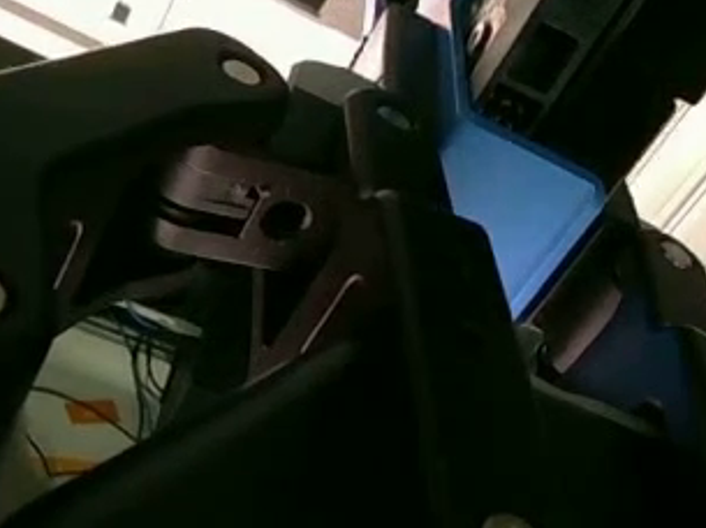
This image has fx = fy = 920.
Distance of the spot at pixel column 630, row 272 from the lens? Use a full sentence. The distance between the lens and the spot at pixel column 630, row 272 is 123 millimetres.
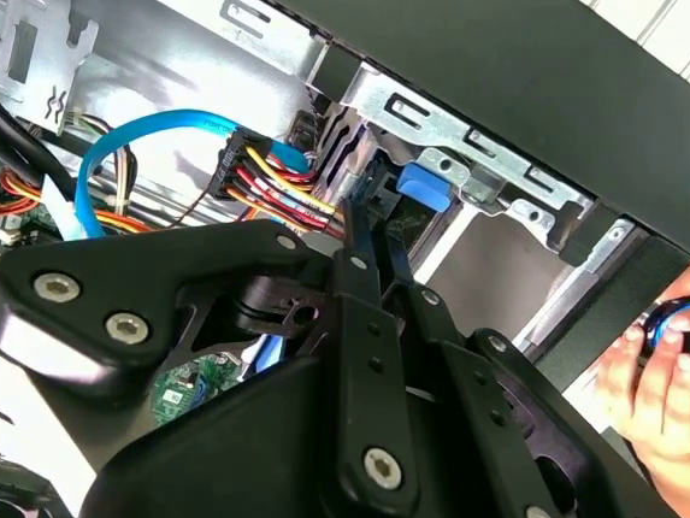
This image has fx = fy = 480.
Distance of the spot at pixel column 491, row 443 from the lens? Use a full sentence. The distance between the lens and the spot at pixel column 491, row 443 is 75 millimetres.
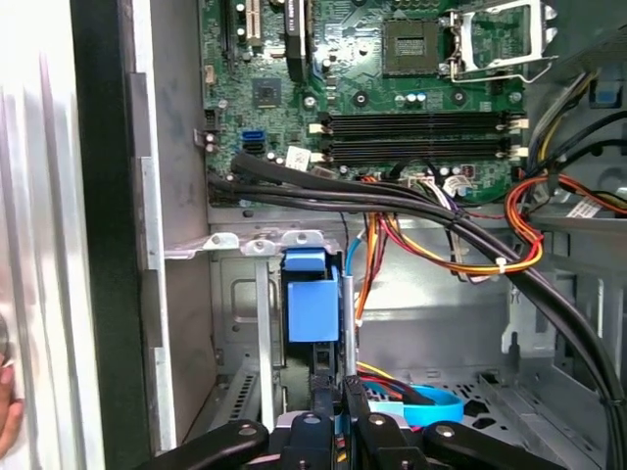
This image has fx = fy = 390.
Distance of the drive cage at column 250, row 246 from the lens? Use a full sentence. The distance between the lens and the drive cage at column 250, row 246 is 162 millimetres.
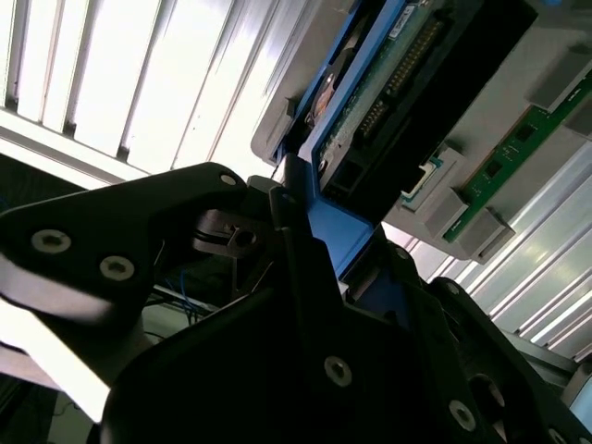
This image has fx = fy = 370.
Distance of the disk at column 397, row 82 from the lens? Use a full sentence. The distance between the lens and the disk at column 397, row 82 is 99 millimetres.
